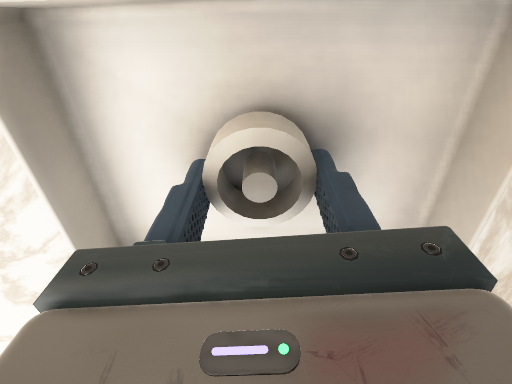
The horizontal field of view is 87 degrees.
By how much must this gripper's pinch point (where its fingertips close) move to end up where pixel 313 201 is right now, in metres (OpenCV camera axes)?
(0.038, 0.021, 0.027)

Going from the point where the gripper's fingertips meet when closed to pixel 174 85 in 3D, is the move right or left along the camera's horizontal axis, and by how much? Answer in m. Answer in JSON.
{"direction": "left", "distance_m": 0.048}

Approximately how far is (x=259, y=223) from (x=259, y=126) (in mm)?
56

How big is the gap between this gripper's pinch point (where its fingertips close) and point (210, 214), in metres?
0.059

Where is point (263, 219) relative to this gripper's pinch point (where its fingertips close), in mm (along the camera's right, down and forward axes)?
(1, 30, -14)

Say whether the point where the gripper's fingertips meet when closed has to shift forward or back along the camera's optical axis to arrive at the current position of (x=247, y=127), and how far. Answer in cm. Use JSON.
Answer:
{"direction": "back", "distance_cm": 3.8}

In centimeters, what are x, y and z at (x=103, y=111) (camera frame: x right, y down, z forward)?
(-8.9, -4.7, 15.7)

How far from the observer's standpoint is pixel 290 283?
6.4cm

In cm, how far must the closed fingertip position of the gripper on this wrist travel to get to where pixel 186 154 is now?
4.9

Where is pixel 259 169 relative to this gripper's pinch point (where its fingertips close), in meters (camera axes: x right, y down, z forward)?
(-0.001, 0.003, -0.030)

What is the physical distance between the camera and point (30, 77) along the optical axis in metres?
0.132

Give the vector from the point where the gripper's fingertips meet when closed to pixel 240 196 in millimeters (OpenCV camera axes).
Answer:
(-12, 17, -1)

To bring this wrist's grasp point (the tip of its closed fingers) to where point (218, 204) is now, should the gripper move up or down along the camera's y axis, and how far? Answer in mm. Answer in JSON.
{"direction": "down", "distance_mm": 21}

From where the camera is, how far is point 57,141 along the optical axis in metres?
0.149

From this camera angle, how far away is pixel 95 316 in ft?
0.200

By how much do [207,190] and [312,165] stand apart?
0.056 metres

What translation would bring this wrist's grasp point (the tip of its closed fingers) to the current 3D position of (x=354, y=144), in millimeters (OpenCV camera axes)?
(59, -15, 3)

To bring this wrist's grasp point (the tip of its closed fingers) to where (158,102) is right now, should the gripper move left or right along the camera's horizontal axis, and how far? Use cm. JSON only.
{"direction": "left", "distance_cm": 5.9}

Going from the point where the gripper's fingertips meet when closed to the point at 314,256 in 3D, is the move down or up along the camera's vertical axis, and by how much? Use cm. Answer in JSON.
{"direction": "down", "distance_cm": 3.1}

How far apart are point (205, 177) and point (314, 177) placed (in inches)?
2.20
